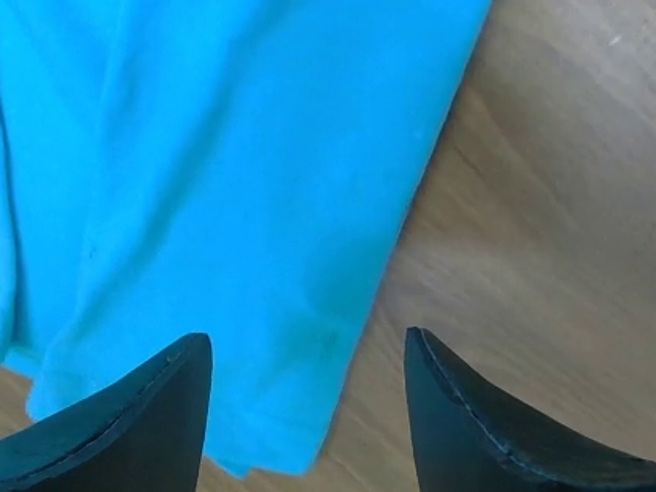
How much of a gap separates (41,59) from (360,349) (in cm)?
13.0

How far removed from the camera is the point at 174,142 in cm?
18.3

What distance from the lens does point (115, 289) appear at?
0.203m

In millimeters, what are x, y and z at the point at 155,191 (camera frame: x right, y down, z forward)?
(-52, -16, 189)

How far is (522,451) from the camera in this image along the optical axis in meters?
0.076

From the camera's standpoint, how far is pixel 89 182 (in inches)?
7.67

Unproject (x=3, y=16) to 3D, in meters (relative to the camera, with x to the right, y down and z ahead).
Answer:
(-0.093, -0.066, 0.180)

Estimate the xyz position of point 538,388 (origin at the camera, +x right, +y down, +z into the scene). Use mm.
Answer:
(66, 45, 193)

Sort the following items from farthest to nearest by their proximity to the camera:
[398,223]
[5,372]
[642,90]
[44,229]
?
[5,372] > [44,229] > [398,223] > [642,90]

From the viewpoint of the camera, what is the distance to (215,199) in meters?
0.188

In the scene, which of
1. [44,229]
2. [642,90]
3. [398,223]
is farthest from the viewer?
[44,229]

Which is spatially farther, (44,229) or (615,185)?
(44,229)

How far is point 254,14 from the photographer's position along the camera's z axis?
6.47 inches

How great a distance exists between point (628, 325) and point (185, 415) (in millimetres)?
130

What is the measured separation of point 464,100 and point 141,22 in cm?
9.0

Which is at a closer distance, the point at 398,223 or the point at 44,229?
the point at 398,223

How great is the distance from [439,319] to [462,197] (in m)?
0.040

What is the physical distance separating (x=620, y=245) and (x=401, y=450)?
0.327 feet

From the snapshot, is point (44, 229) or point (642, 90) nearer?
point (642, 90)

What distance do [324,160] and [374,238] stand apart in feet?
0.088

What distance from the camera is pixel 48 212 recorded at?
0.202 metres

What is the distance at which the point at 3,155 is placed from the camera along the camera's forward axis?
0.197 meters

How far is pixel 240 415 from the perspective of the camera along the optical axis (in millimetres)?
212
